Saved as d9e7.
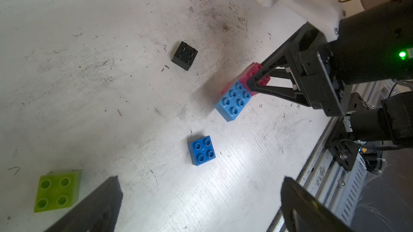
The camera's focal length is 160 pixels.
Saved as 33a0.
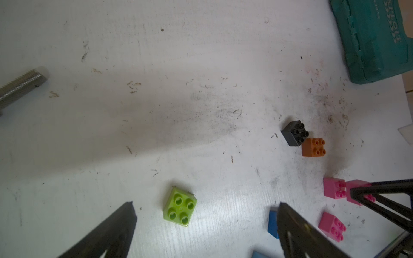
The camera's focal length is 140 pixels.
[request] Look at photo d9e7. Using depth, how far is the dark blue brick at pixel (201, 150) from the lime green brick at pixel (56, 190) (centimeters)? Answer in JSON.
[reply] {"result_cm": 16.6}
